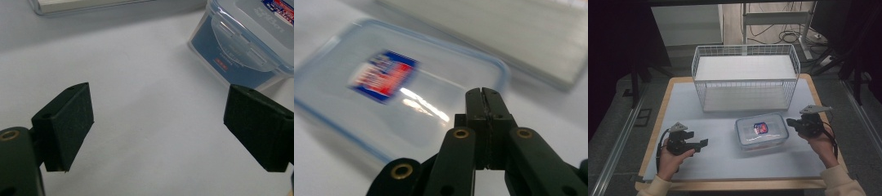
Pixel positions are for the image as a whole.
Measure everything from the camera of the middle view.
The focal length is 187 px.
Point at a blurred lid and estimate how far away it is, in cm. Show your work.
Pixel: (396, 89)
Edges: (355, 143), (426, 36)
Size in pixels = √((426 − 355)² + (143 − 36)²) = 128 px
Physical size ≈ 18.2 cm
Distance = focal length × physical size / size in pixels = 187 × 18.2 / 128 = 26.6 cm
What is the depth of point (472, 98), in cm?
10.9
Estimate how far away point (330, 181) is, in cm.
19.2
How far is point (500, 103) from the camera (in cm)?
9.6
